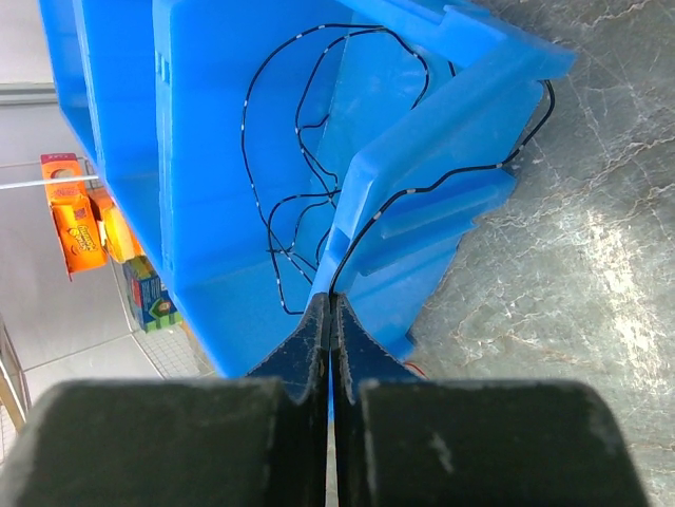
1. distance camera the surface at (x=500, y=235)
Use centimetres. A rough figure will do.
The camera is 21 centimetres from the surface at (x=500, y=235).
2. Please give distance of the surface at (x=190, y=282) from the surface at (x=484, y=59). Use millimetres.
The distance is about 248 millimetres.
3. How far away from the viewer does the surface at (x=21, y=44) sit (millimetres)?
That's 588 millimetres.
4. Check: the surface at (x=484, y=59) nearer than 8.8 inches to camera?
Yes
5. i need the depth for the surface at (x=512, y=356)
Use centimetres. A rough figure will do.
Roughly 23 centimetres from the viewpoint.
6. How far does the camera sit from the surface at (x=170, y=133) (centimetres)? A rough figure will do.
It's 22 centimetres away.
